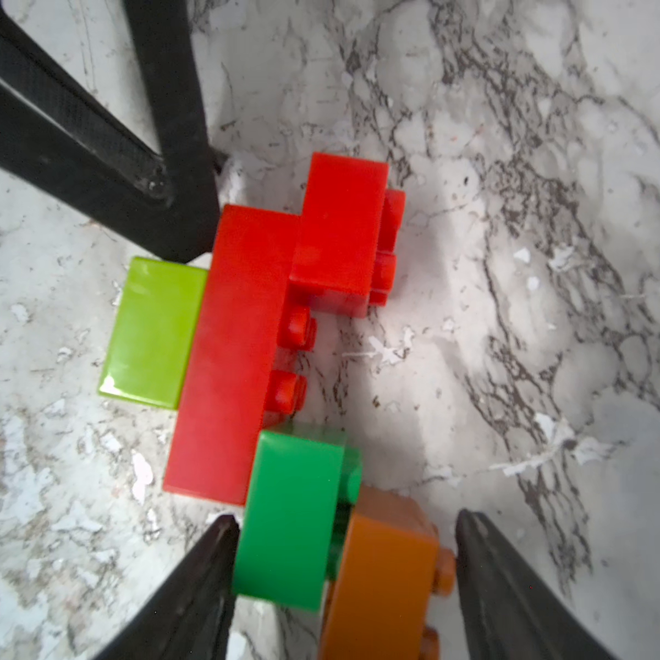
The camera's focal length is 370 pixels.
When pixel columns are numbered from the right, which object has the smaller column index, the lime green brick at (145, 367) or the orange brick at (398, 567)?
the orange brick
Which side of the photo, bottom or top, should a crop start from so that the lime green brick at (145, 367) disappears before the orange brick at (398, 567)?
top
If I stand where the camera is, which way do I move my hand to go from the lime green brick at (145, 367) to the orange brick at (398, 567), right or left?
right
